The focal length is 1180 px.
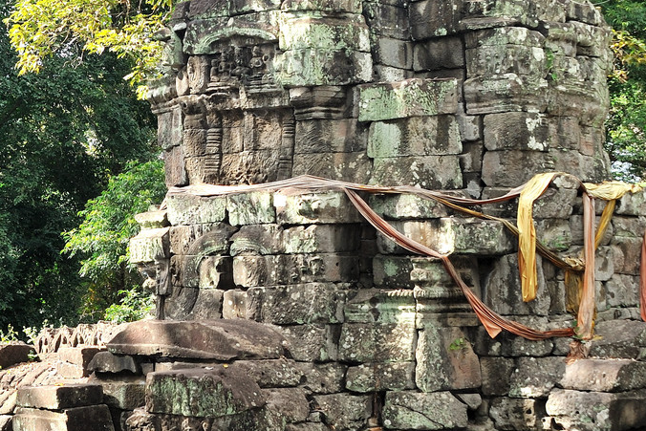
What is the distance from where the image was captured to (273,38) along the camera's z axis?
8752 millimetres

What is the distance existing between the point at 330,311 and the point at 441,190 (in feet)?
3.93

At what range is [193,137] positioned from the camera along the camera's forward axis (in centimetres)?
924

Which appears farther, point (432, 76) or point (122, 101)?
point (122, 101)

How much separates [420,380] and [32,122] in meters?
13.3

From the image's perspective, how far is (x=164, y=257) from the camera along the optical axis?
9.08 metres

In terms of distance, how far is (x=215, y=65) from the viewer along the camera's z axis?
29.7ft

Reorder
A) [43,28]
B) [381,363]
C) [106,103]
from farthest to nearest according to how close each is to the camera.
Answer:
[106,103] > [43,28] > [381,363]

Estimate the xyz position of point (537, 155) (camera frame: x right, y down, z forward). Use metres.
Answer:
(1.53, -0.44, 8.67)

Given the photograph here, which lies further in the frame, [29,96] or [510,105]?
[29,96]

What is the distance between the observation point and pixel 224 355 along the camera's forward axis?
775 centimetres

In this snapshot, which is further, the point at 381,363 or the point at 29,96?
the point at 29,96

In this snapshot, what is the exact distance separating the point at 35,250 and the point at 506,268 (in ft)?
43.4

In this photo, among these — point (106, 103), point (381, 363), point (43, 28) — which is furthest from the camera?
point (106, 103)

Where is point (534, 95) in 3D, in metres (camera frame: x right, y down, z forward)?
(1.51, -0.87, 8.67)

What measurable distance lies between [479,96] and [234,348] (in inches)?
103

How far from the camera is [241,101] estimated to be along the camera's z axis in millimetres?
8917

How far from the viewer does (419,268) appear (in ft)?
27.3

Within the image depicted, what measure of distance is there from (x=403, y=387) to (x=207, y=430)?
173 centimetres

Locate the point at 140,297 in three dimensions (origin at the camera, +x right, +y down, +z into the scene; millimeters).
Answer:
(-2651, 1196, 17023)

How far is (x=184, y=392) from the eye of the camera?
7.10 meters

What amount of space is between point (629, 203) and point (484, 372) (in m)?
1.88

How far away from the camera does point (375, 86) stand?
879 cm
